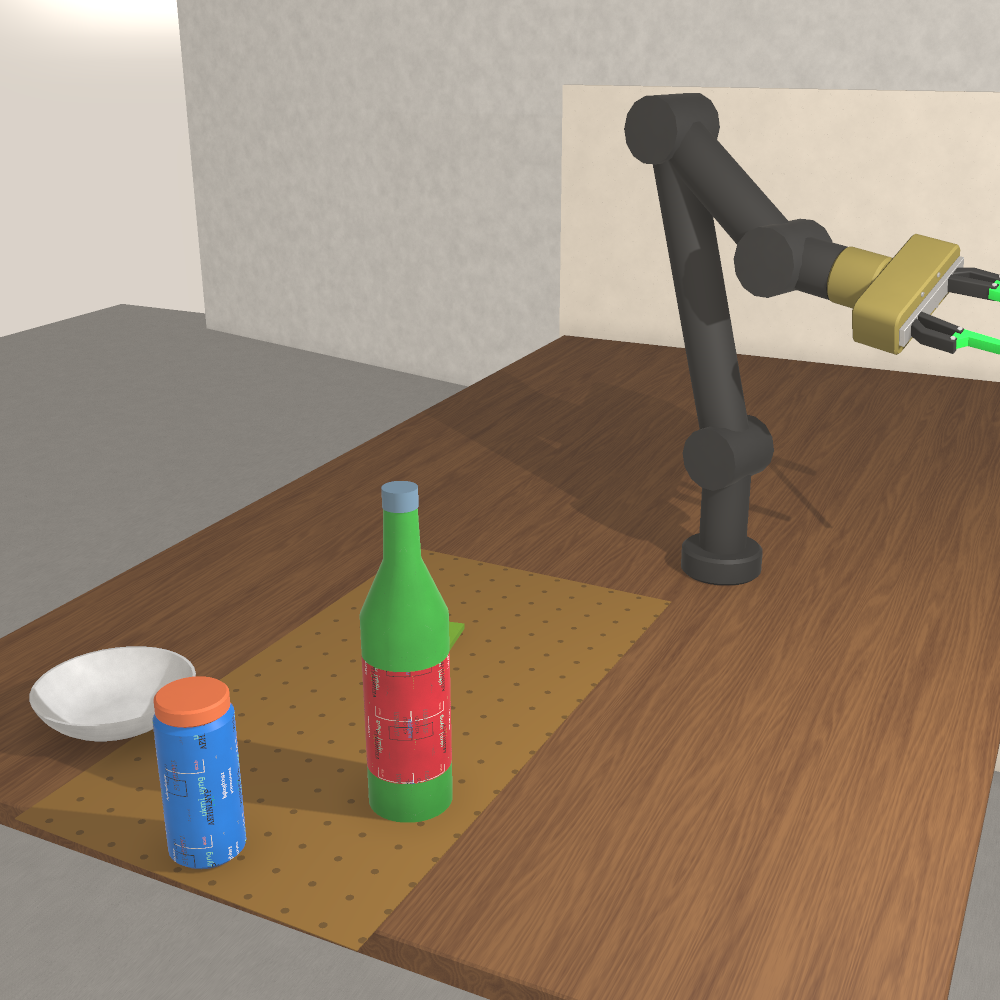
the depth at the bowl near x=107, y=691?
Answer: 1.284 m.
Which object, the jar near x=199, y=772 or the surface at x=726, y=264, has more distance to the camera?
Answer: The surface at x=726, y=264.
How long would a straight line from the bottle near x=406, y=673 to the bowl near x=107, y=691 be?
Answer: 0.420 m.
